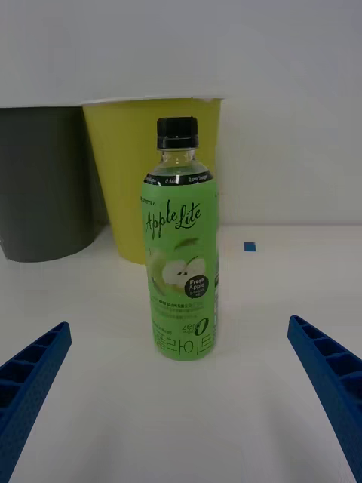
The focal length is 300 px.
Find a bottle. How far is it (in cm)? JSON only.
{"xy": [180, 204], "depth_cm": 20.9}
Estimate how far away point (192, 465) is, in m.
0.19
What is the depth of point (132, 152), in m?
0.37
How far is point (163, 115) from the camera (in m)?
0.34
